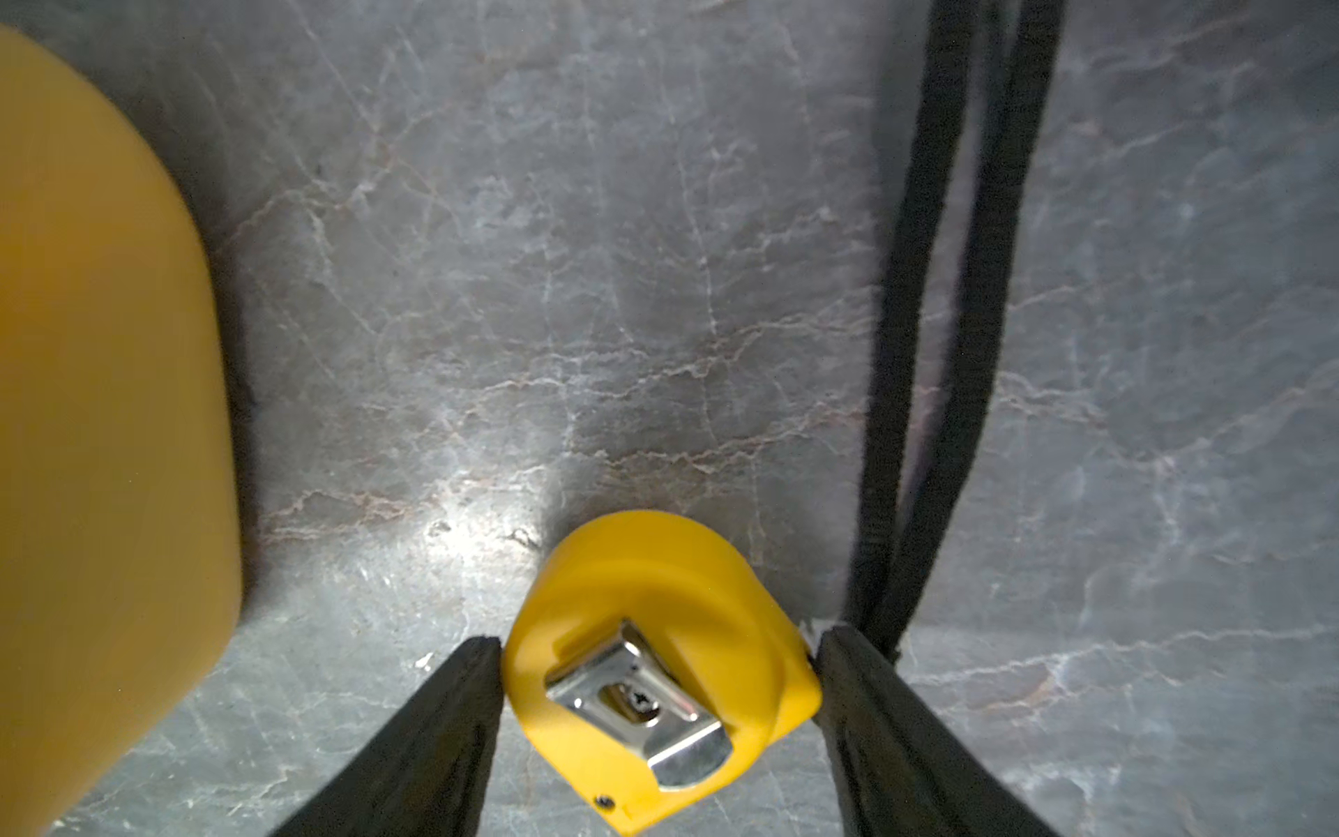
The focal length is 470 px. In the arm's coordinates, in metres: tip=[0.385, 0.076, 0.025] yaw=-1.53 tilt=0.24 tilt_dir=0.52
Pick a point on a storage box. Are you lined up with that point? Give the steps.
Storage box: pixel (107, 362)
Spot straight below the gripper: (662, 672)
Error right in the picture ≈ -0.092 m
Error up in the picture ≈ 0.059 m
Picture right, in the arm's axes = (cos(yaw), sin(yaw)) = (cos(-1.53), sin(-1.53)) = (0.041, -0.999)
Picture up, in the arm's axes = (-sin(yaw), cos(yaw)) = (0.999, 0.041)
Move = error right × picture right + error up × picture up = -0.092 × (0.041, -0.999) + 0.059 × (0.999, 0.041) = (0.055, 0.094) m
Target = tip + move = (0.385, 0.076) + (0.055, 0.094) = (0.440, 0.170) m
Length of the move = √(0.055² + 0.094²) = 0.109 m
Lined up (within 0.02 m)? 0.109 ≥ 0.02, so no
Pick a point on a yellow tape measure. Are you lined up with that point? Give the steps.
Yellow tape measure: pixel (651, 673)
Spot straight below the gripper: (662, 672)
Error right in the picture ≈ -0.001 m
Error up in the picture ≈ 0.011 m
Picture right, in the arm's axes = (cos(yaw), sin(yaw)) = (cos(-1.53), sin(-1.53)) = (0.041, -0.999)
Picture up, in the arm's axes = (-sin(yaw), cos(yaw)) = (0.999, 0.041)
Move = error right × picture right + error up × picture up = -0.001 × (0.041, -0.999) + 0.011 × (0.999, 0.041) = (0.011, 0.001) m
Target = tip + move = (0.385, 0.076) + (0.011, 0.001) = (0.396, 0.077) m
Length of the move = √(0.011² + 0.001²) = 0.011 m
Lined up (within 0.02 m)? 0.011 < 0.02, so yes
